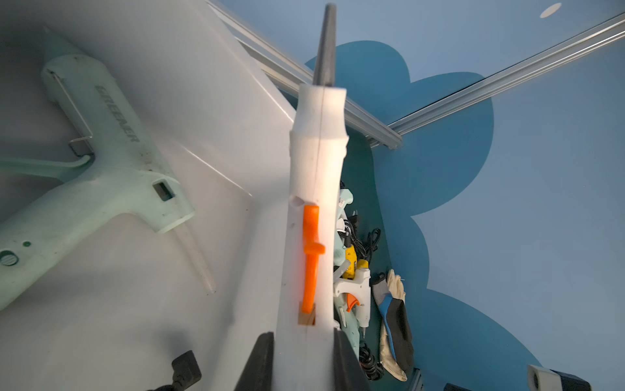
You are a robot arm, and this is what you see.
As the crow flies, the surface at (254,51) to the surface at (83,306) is 30.2 cm.
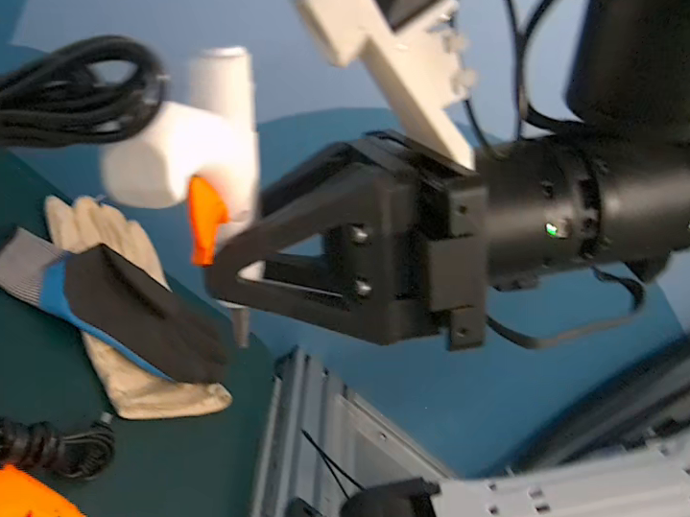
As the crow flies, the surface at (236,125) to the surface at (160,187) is 4.6 cm.
